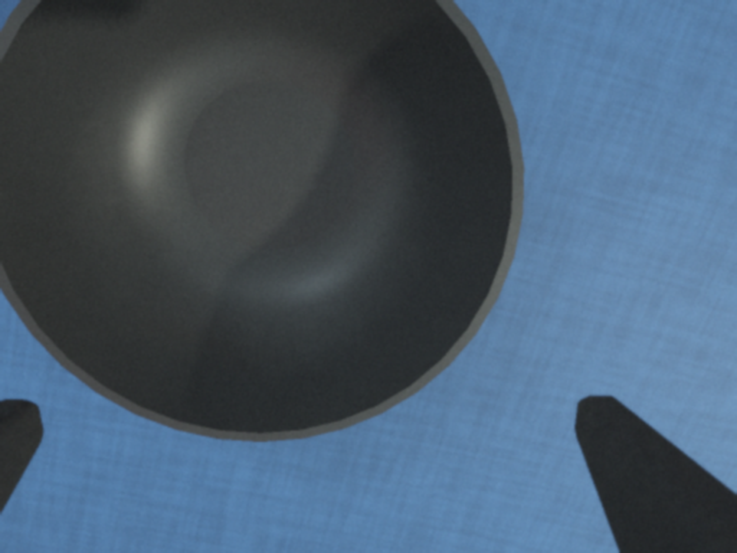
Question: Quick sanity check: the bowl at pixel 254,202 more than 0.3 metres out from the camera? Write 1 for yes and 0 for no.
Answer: 0

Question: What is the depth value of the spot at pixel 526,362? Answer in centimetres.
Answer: Approximately 25.2 centimetres.

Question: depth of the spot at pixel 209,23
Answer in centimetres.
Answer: Approximately 19.2 centimetres.

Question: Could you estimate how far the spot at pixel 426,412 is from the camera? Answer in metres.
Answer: Approximately 0.257 metres.

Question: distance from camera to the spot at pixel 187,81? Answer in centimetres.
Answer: Approximately 20.5 centimetres.

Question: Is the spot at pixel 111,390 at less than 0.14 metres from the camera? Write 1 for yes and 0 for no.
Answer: 0

